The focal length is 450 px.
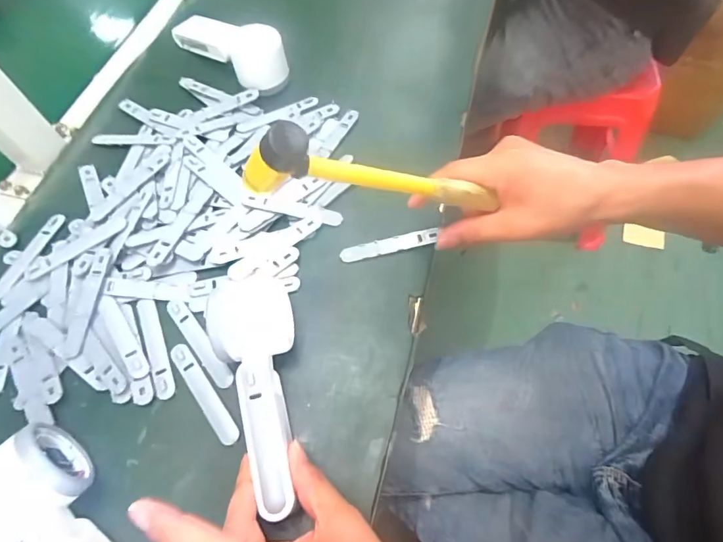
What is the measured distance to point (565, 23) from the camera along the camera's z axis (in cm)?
79.0

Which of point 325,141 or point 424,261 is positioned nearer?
point 424,261

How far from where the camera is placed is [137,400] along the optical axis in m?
0.350

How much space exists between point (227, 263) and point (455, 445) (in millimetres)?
267

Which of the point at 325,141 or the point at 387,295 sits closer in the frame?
the point at 387,295

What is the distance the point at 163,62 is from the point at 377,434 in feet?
1.656

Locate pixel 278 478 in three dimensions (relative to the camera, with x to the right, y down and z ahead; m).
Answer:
(-0.053, 0.133, 0.288)

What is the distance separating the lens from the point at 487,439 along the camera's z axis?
415mm

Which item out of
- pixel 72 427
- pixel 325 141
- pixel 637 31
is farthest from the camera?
pixel 637 31

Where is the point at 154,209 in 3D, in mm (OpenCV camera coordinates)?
(-193, -57, 425)

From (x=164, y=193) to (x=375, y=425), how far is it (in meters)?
0.292

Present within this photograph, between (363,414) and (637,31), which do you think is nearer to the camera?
(363,414)

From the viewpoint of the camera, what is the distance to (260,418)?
0.304 m

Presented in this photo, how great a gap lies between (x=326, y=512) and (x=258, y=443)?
0.205 feet

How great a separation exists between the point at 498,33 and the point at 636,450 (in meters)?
0.719

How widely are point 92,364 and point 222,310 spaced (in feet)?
0.354

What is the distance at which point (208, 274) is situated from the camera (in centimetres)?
39.9

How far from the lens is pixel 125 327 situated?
381 mm

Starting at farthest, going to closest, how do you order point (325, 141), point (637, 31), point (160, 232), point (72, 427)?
1. point (637, 31)
2. point (325, 141)
3. point (160, 232)
4. point (72, 427)

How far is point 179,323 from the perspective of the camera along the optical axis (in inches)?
15.03

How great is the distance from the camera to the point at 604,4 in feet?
2.507

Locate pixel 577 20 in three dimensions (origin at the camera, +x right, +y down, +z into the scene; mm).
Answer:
(385, -444, 785)

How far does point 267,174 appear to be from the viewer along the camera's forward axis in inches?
10.41
